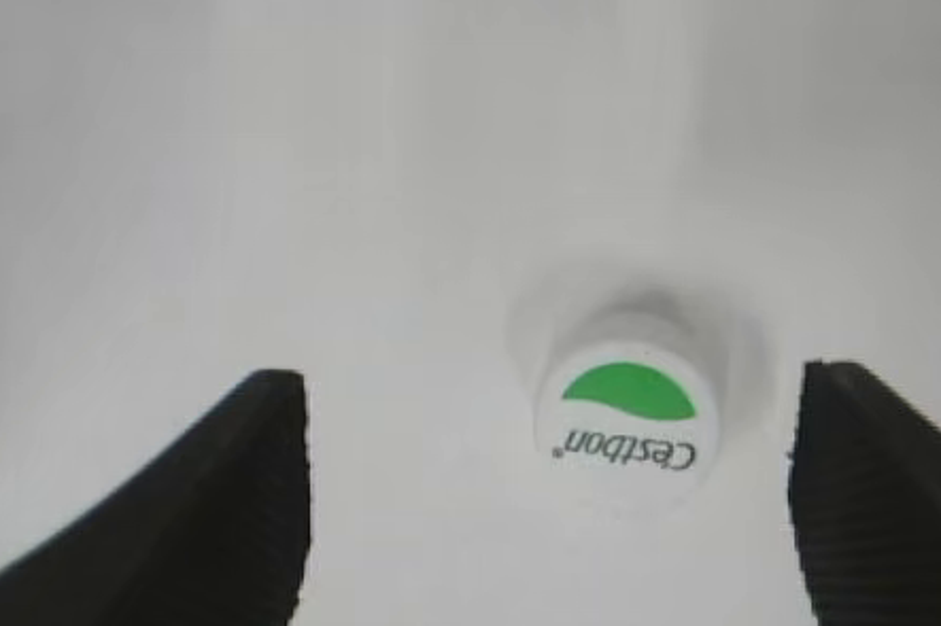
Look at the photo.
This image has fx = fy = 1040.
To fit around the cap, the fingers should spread 3 cm.
